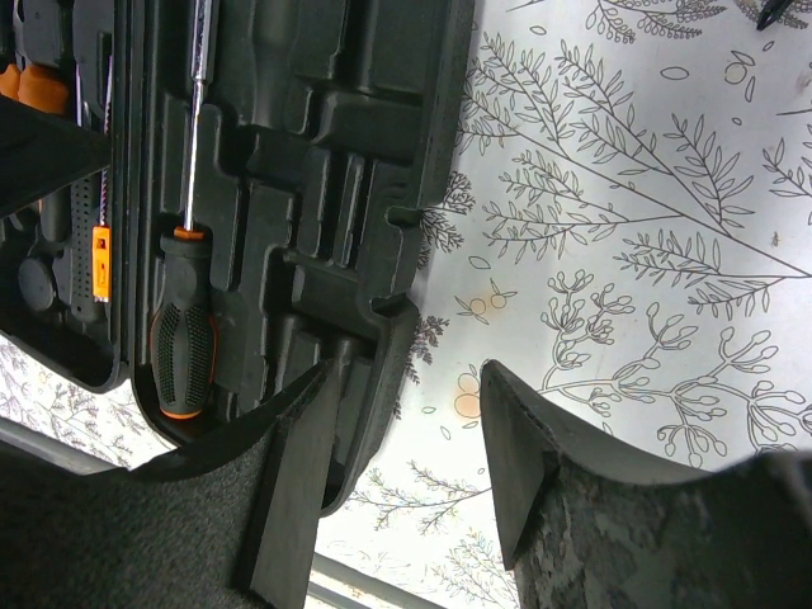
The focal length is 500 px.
Please say if the small screwdriver located at (184,333) is on the left or right of the tool.
left
Depth of the small screwdriver located at (184,333) from the viewer?
23.6 cm
